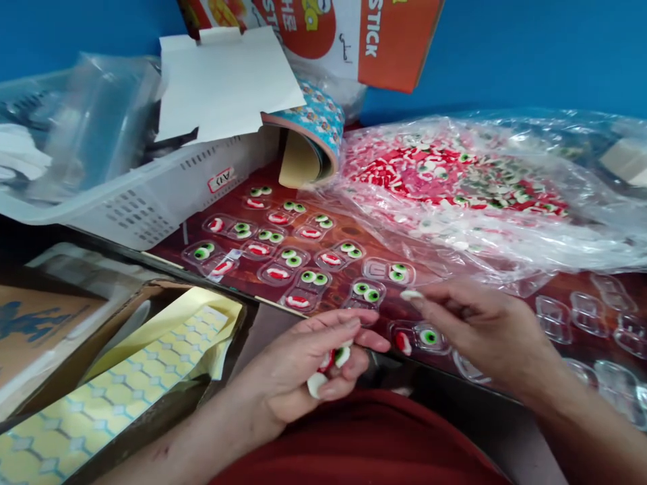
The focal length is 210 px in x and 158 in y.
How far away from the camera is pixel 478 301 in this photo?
160 mm

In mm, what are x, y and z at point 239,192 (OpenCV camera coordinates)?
(-147, -117, 375)

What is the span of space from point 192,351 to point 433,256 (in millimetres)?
523

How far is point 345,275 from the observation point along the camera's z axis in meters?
0.303

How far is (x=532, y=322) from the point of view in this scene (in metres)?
0.144

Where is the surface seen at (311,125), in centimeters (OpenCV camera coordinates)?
(-1.6, -22.2, 30.2)

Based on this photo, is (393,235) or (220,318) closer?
(393,235)

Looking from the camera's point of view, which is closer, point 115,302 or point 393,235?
point 393,235

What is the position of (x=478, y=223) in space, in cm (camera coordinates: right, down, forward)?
(25.0, -4.1, 33.9)

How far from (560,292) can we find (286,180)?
51.1 cm

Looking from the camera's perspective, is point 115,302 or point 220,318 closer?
point 220,318

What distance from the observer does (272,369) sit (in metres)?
0.160

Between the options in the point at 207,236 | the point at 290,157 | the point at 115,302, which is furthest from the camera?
the point at 115,302

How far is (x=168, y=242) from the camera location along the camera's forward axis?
31.5 cm

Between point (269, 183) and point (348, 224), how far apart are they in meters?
0.176

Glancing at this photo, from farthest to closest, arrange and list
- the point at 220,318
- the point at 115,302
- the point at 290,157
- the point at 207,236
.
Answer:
the point at 115,302 → the point at 220,318 → the point at 290,157 → the point at 207,236

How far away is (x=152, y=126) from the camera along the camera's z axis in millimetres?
294

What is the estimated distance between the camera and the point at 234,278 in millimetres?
286

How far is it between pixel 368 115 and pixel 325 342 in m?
0.637

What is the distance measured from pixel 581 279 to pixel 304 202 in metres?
0.490

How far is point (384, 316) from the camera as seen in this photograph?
273 millimetres

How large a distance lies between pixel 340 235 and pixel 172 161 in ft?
0.789

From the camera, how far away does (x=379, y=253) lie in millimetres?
332
